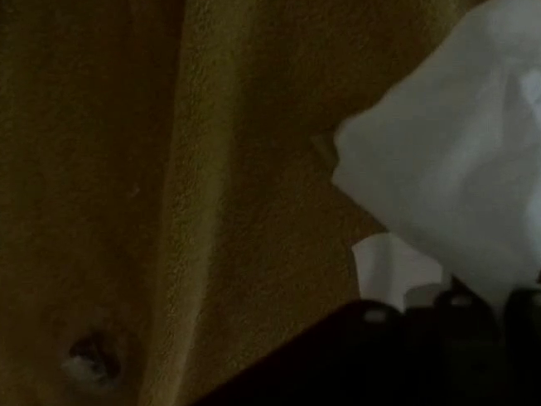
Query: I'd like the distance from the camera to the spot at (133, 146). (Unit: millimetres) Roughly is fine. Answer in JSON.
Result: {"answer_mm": 399}
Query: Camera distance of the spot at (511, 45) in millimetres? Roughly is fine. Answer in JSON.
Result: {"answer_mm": 131}
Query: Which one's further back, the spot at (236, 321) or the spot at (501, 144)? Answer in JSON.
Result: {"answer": "spot at (236, 321)"}
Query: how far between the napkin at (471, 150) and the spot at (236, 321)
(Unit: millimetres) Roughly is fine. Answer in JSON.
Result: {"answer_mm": 296}
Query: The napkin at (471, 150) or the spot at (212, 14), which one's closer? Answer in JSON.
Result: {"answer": "napkin at (471, 150)"}
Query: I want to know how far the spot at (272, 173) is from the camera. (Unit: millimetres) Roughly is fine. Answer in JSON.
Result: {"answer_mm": 370}
